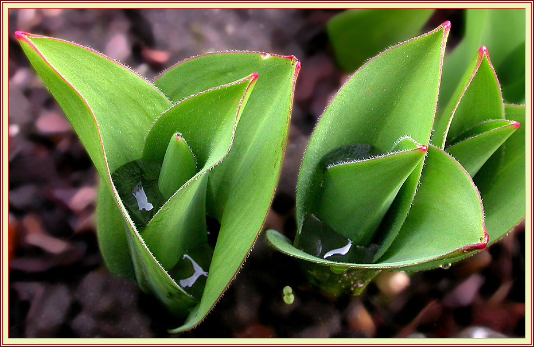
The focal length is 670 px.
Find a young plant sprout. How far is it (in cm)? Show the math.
Location: (176, 160)
Endpoints: (92, 50), (225, 288)
Size in the image = √((225 - 92)² + (288 - 50)²) = 273 px
Physical size ≈ 7.6 cm
Depth = focal length · physical size / size in the image = 670 · 7.6 / 273 = 18.7 cm
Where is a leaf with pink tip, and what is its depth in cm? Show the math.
Location: (244, 155)
Endpoints: (195, 324), (246, 54)
Size in the image = √((246 - 195)² + (324 - 54)²) = 275 px
Physical size ≈ 7.7 cm
Depth = focal length · physical size / size in the image = 670 · 7.7 / 275 = 18.8 cm
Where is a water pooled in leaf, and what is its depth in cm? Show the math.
Location: (331, 243)
Endpoints: (300, 231), (372, 259)
Size in the image = √((372 - 300)² + (259 - 231)²) = 77 px
Physical size ≈ 2.4 cm
Depth = focal length · physical size / size in the image = 670 · 2.4 / 77 = 20.9 cm
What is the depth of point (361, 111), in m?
0.205
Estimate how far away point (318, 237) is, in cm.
20.9
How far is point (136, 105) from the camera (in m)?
0.190
